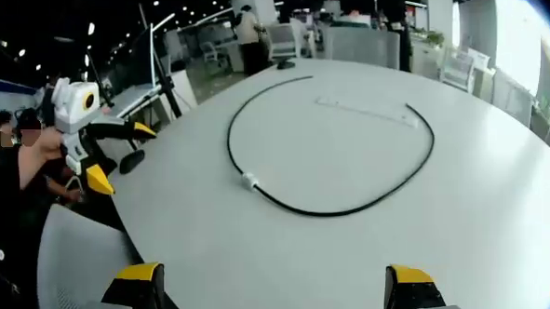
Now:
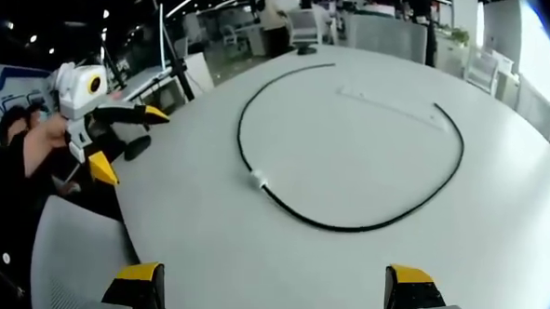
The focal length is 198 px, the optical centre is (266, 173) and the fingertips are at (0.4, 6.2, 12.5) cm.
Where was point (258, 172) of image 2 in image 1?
[249, 174]
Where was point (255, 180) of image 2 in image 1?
[247, 181]
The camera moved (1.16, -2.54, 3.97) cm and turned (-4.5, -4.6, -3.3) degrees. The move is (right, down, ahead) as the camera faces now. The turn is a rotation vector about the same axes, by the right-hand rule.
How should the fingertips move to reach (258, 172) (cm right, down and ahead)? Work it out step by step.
Match in image 1: (249, 174)
Lens distortion: small
Without the rotation = (249, 174) rotated by (4.5, 4.6, 3.3) degrees = (265, 158)
Parallax in y = 158 - 172 = -14 px
Pixels from centre = 158 - 173 = -15 px
Depth = (focal length * move down - pixels from centre * move ahead) / parallax = (198 * (-2.54) - (-15) * 3.97) / (-14) = (-502.92 - (-59.55)) / (-14) = -443.37 / (-14) = 31.7 cm
Right of the camera = (x - centre x) * depth / focal length = (258 - 266) * 31.7 / 198 = -1.3 cm
Down from the camera = (y - centre y) * depth / focal length = (172 - 173) * 31.7 / 198 = -0.2 cm
From the fingertips = (right, down, depth) - fingertips = (-1.3, -0.2, 31.7) - (0.4, 6.2, 12.5) = (-1.7, -6.4, 19.2) cm
Between the fingers? no
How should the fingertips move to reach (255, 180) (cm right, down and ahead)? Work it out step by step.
Match in image 1: (247, 181)
Lens distortion: small
Without the rotation = (247, 181) rotated by (4.5, 4.6, 3.3) degrees = (263, 165)
Parallax in y = 165 - 180 = -15 px
Pixels from centre = 165 - 173 = -8 px
Depth = (focal length * move down - pixels from centre * move ahead) / parallax = (198 * (-2.54) - (-8) * 3.97) / (-15) = (-502.92 - (-31.76)) / (-15) = -471.16 / (-15) = 31.4 cm
Right of the camera = (x - centre x) * depth / focal length = (255 - 266) * 31.4 / 198 = -1.7 cm
Down from the camera = (y - centre y) * depth / focal length = (180 - 173) * 31.4 / 198 = 1.1 cm
From the fingertips = (right, down, depth) - fingertips = (-1.7, 1.1, 31.4) - (0.4, 6.2, 12.5) = (-2.1, -5.1, 18.9) cm
Between the fingers? no
